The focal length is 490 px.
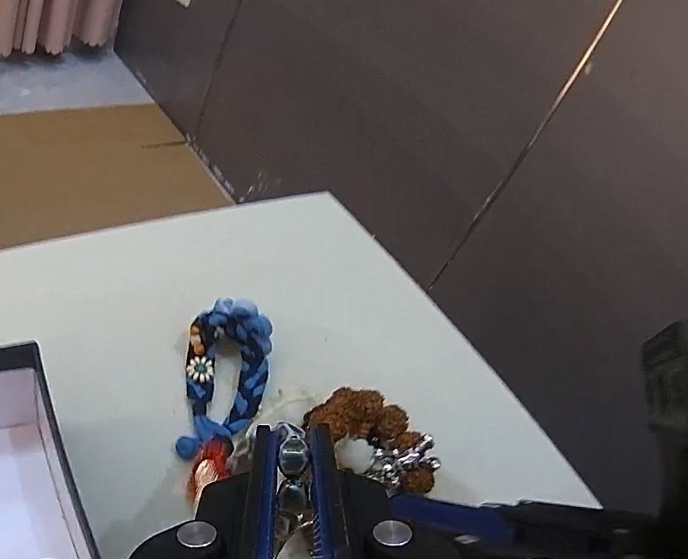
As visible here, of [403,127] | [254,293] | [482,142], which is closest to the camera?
[254,293]

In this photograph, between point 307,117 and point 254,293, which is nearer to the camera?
point 254,293

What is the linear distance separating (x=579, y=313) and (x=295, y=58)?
0.70 metres

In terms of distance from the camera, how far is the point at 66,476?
13.0 cm

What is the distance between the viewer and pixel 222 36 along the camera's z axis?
3.504 ft

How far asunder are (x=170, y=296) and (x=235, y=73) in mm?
938

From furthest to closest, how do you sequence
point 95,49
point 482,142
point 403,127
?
point 95,49, point 403,127, point 482,142

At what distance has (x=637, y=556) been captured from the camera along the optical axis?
0.401 ft

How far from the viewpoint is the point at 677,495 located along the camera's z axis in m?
0.12

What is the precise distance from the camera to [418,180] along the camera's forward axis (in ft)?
2.58

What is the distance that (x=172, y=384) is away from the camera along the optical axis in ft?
0.77

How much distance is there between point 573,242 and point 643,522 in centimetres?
53.9

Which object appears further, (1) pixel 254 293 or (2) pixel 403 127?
(2) pixel 403 127

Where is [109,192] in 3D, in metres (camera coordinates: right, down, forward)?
(-0.508, -0.200, 0.985)

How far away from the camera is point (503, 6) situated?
61.9cm

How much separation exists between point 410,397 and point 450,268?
0.50m

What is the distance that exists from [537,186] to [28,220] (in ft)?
2.98

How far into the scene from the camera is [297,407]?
25.2 cm

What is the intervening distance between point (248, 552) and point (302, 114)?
943 mm

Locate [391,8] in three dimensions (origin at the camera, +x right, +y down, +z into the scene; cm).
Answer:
(9.1, -46.0, 74.8)

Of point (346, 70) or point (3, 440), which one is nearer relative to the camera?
point (3, 440)

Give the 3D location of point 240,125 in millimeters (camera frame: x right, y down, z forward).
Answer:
(-229, -356, 1077)

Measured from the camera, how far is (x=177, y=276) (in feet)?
0.94
